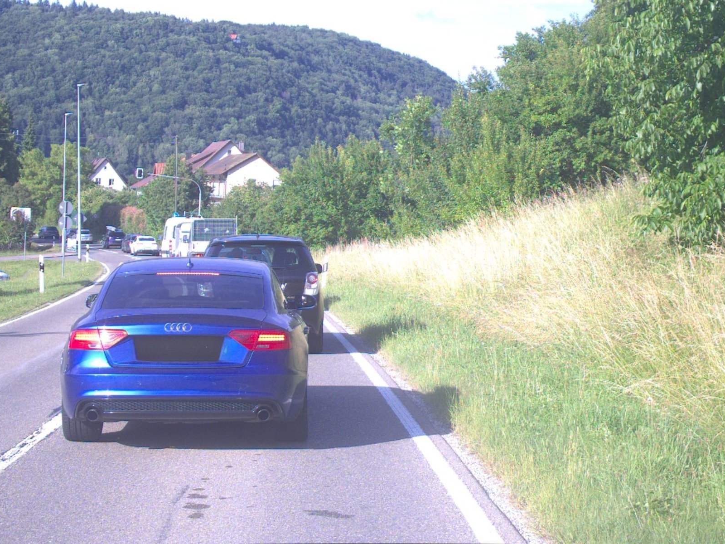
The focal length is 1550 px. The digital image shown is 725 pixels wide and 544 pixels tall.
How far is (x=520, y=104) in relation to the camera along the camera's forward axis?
52552 mm

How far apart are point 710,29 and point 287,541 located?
15462 mm

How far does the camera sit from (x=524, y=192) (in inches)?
1730

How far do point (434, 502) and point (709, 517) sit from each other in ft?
6.47

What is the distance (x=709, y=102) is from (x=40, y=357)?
1012cm

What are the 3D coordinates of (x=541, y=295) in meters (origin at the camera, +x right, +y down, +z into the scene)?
(2.42, 0.31, 20.91)

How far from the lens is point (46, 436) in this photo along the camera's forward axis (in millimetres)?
12046

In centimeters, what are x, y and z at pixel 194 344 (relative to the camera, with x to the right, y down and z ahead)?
(-116, 50, 1069)

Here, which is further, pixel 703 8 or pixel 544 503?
pixel 703 8

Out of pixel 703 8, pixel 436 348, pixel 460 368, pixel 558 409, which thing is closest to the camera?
pixel 558 409

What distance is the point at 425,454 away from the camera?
36.6ft

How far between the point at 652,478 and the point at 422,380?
27.7 ft

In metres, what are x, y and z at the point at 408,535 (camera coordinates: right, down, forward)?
(0.24, 1.36, 8.08)

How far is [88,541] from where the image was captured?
786 centimetres

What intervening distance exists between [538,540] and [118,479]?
3115 millimetres

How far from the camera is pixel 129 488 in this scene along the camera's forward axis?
955 cm

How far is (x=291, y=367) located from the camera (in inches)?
424

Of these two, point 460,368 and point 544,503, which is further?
point 460,368

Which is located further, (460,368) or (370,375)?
(370,375)

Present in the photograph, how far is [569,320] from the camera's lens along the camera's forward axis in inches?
721

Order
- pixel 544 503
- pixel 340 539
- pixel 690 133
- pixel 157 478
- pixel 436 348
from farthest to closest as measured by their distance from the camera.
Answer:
1. pixel 690 133
2. pixel 436 348
3. pixel 157 478
4. pixel 544 503
5. pixel 340 539

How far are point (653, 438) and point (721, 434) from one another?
0.61 meters

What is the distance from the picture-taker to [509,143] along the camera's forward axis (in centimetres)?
4518
